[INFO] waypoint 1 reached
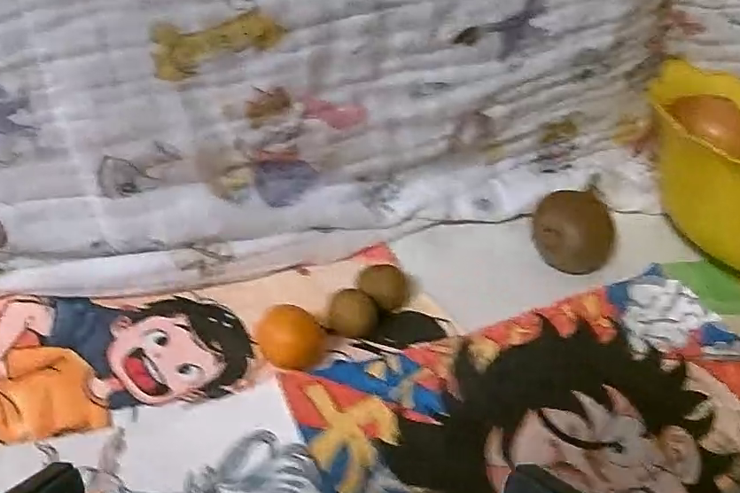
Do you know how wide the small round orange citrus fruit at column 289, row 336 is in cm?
3.9 centimetres
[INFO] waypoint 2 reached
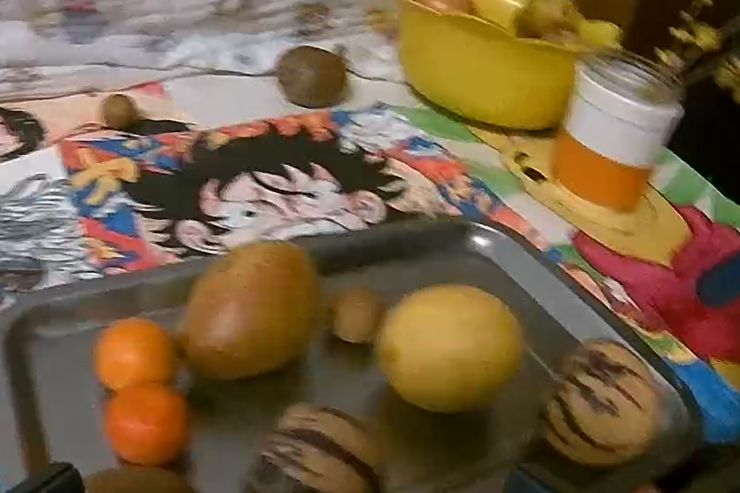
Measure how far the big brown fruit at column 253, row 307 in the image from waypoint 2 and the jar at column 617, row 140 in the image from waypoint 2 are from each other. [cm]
31.0 centimetres
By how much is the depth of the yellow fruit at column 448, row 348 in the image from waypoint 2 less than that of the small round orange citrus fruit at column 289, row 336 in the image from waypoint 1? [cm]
8.1 centimetres
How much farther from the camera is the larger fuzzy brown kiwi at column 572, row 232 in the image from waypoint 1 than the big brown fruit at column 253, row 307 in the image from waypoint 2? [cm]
11.7 centimetres
